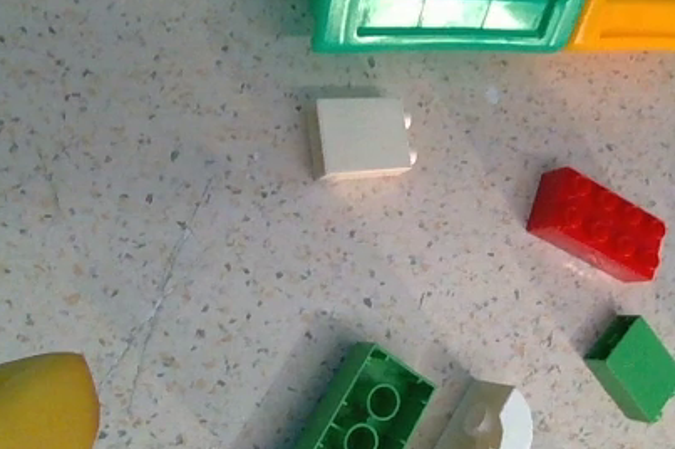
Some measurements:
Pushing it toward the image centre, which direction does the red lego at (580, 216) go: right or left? Left
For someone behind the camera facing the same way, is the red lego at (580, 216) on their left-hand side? No
